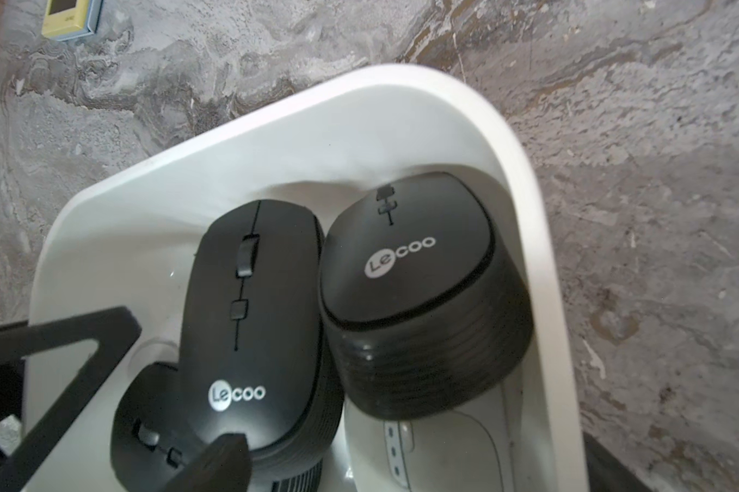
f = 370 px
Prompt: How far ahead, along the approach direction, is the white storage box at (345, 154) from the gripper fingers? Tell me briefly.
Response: Something like 7.4 cm.

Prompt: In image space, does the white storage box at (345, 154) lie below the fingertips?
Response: No.

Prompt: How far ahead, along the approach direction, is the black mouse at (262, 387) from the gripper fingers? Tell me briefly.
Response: Something like 2.4 cm.

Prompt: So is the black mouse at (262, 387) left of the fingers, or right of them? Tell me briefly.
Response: The answer is left.

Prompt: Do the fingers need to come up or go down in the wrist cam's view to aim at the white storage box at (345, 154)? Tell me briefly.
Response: Go up to aim at the white storage box at (345, 154).

